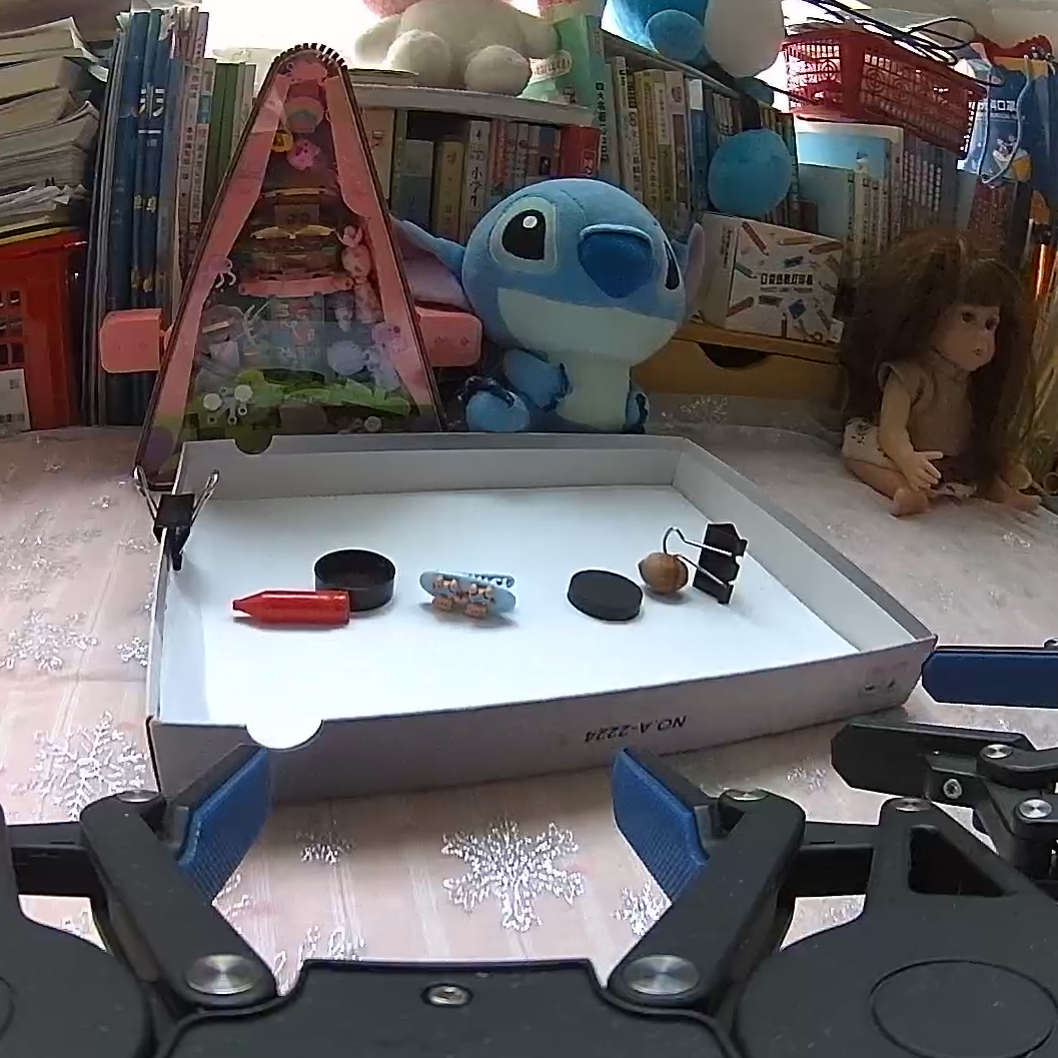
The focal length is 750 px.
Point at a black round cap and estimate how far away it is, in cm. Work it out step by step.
Position in the image: (359, 573)
Edges: (315, 581), (394, 581)
Apparent size = 394 − 315 = 79 px
Actual size ≈ 3.3 cm
Distance = focal length × actual size ÷ apparent size = 750 × 3.3 ÷ 79 = 31.3 cm
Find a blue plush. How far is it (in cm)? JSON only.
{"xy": [571, 274], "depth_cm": 40.2}
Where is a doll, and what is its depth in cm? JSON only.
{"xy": [932, 341], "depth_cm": 49.3}
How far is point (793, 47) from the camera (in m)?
0.562
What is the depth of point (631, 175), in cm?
54.3
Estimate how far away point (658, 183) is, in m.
0.550
